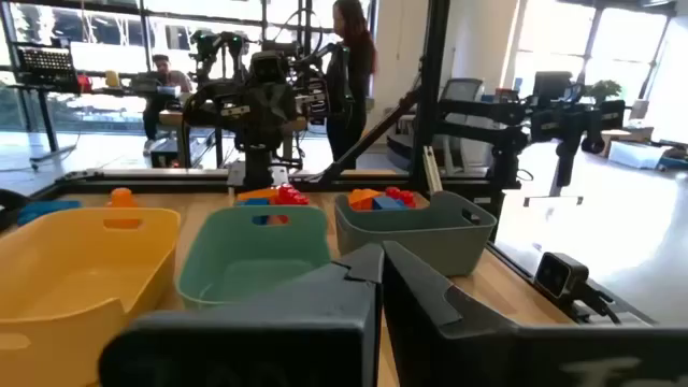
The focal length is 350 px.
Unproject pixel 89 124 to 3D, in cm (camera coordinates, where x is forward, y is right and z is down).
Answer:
(366.9, -275.0, -77.2)

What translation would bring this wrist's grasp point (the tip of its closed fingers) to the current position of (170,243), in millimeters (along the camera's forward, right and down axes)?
(311, -226, 38)

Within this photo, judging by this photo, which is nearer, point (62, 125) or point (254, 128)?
point (254, 128)

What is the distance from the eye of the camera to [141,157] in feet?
11.03

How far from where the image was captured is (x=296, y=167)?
0.84m

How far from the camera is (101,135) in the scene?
153.83 inches

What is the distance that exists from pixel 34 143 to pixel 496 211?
4.60m

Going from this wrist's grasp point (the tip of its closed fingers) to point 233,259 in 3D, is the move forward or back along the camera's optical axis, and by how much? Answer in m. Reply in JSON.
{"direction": "forward", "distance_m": 0.341}

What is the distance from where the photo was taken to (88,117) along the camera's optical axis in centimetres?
364.9

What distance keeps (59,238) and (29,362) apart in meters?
0.19

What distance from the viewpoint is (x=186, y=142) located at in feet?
6.05

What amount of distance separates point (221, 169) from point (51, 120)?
3.90 meters

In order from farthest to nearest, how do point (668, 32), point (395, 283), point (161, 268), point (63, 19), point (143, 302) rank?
point (668, 32)
point (63, 19)
point (161, 268)
point (143, 302)
point (395, 283)

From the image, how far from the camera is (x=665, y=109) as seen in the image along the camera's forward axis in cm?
444.8

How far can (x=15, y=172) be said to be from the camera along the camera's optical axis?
292.3 cm

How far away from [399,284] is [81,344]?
0.904ft

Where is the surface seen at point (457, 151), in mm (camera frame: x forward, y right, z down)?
(2680, 847, -351)

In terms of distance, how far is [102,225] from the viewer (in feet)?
1.35

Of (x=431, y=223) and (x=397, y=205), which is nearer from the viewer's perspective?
(x=431, y=223)

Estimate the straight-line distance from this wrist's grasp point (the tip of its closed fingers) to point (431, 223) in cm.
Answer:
48.0

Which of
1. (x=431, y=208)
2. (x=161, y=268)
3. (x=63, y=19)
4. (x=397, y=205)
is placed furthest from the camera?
(x=63, y=19)

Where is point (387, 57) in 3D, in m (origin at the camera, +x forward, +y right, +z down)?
(4.833, 0.556, -1.936)

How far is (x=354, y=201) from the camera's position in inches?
25.51

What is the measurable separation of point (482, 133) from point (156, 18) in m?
3.87

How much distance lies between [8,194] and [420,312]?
73.1 centimetres

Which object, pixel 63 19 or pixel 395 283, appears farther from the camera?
pixel 63 19

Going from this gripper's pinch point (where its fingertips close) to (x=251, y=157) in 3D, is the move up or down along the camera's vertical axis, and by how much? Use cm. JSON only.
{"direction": "up", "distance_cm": 10.1}
